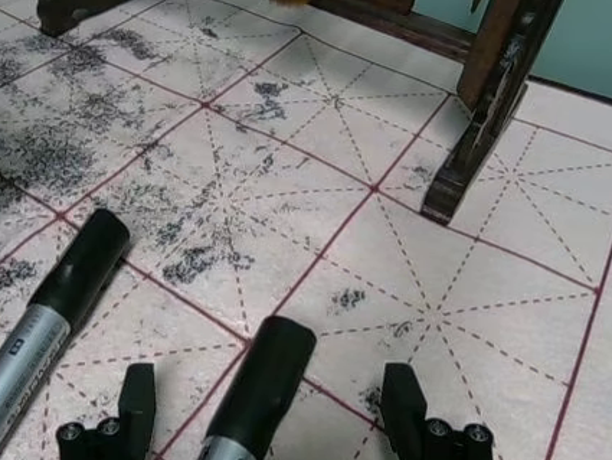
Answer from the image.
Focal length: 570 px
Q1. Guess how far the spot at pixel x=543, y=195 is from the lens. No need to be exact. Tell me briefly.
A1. The estimated depth of the spot at pixel x=543, y=195 from the camera is 11 in.

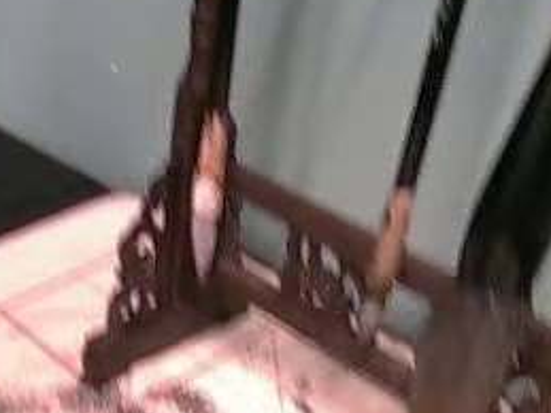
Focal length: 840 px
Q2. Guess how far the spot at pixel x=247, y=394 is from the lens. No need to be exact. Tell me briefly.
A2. The estimated depth of the spot at pixel x=247, y=394 from the camera is 17 in.

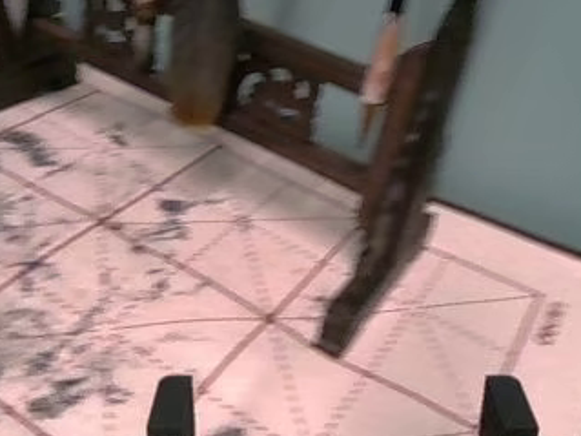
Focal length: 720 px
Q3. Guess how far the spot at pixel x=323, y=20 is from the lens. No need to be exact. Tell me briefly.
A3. The estimated depth of the spot at pixel x=323, y=20 from the camera is 16 in.

